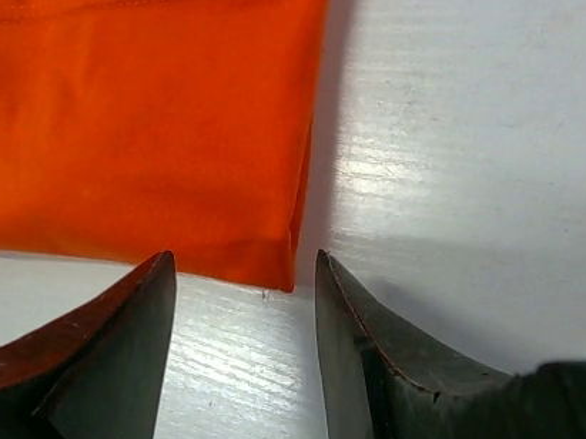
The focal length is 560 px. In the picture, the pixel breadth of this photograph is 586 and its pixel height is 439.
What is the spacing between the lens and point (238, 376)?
0.180 metres

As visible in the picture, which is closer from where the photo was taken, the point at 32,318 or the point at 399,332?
the point at 399,332

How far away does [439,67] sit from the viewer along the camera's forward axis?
165 mm

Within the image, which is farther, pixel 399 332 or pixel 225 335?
pixel 225 335

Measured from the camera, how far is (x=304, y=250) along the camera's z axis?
0.577 ft

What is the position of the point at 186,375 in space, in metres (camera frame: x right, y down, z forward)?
(-0.036, 0.052, 0.187)

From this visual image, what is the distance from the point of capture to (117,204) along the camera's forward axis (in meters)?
0.178

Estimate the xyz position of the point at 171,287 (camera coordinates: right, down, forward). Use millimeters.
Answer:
(-32, 18, 146)

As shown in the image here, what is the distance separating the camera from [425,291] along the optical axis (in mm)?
160

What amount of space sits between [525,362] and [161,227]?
10.9cm

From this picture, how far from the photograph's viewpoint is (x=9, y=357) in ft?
0.265

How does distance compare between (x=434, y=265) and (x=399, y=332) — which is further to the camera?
(x=434, y=265)

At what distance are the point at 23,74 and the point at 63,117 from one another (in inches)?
1.62

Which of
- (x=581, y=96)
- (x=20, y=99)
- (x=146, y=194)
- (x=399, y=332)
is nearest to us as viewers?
(x=399, y=332)

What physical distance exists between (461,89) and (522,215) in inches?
1.57

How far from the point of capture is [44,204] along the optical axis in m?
0.189

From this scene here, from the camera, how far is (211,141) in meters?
0.171

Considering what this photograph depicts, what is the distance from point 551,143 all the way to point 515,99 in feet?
0.051

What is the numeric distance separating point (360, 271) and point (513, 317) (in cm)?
4.3

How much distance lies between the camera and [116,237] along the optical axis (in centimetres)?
18.0

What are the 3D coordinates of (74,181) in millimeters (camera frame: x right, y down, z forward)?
(-74, -13, 185)

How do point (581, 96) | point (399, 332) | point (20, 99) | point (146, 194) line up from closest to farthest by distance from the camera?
point (399, 332), point (581, 96), point (146, 194), point (20, 99)

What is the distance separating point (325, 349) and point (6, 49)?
0.640ft
